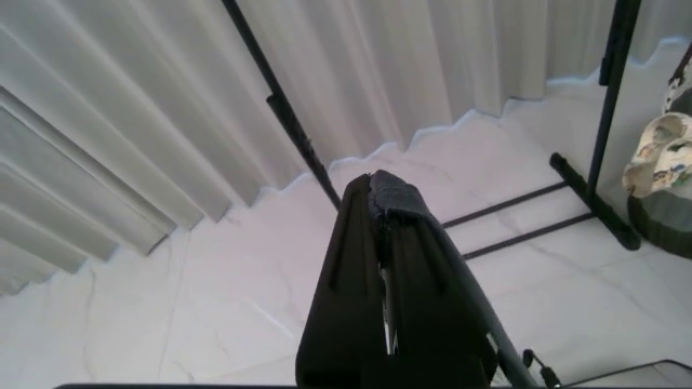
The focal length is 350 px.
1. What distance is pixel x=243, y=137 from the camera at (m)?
Approximately 1.461 meters.
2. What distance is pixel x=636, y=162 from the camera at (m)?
0.689 meters, roughly.
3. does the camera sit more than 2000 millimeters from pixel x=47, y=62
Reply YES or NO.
NO.
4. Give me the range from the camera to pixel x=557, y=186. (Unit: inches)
45.9 inches.
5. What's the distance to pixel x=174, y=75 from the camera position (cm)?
It's roughly 124.8 centimeters from the lens.
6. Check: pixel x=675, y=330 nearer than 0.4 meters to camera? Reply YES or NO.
NO.
